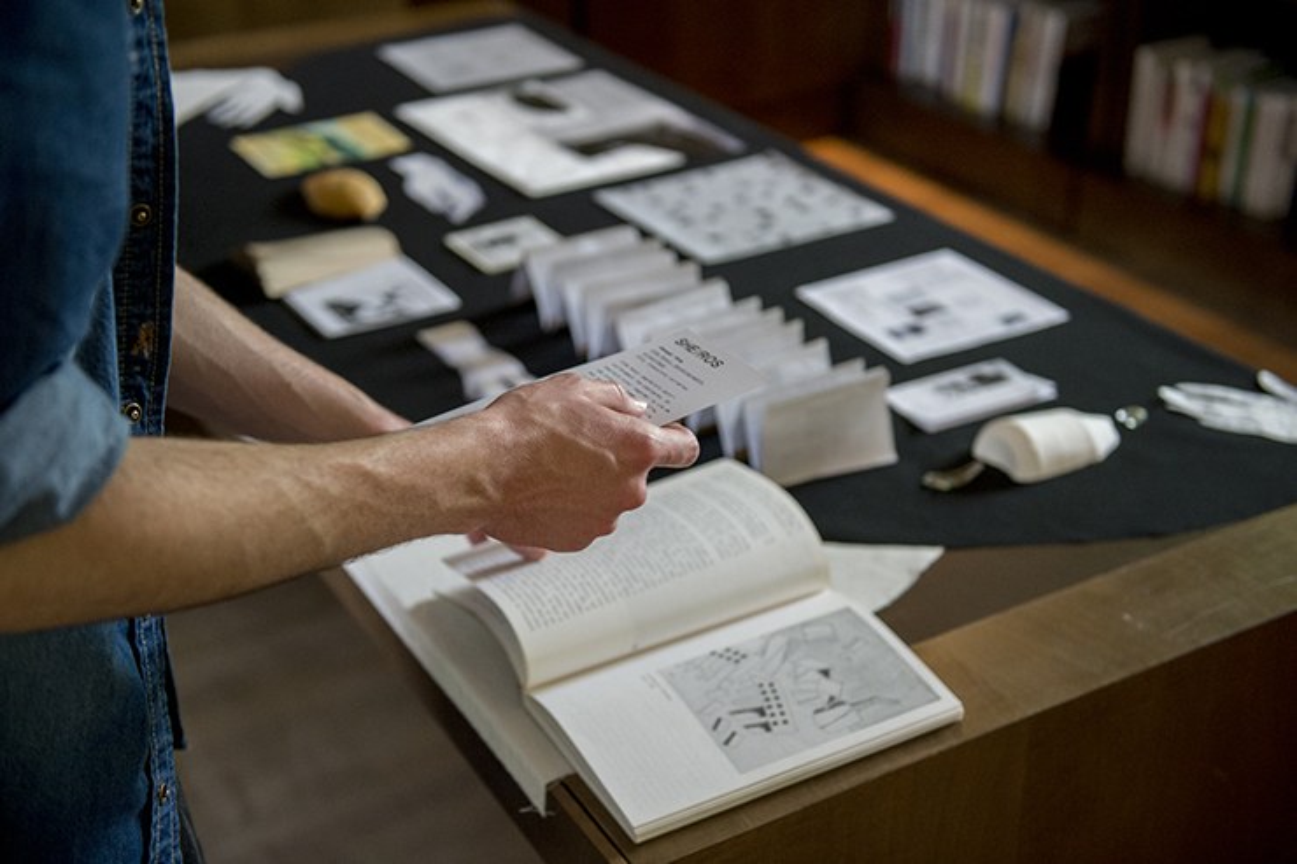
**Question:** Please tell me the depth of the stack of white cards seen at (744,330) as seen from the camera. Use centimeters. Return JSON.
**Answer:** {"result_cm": 177.1}

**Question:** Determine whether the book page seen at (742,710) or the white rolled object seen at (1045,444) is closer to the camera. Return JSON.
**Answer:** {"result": "book page"}

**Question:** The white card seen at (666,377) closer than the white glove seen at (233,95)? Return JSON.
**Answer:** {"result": true}

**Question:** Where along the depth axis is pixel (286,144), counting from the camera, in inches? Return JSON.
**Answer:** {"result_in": 87.5}

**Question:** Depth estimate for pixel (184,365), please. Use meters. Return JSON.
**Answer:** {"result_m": 1.427}

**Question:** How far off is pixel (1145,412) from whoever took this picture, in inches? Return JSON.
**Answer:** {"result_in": 68.2}

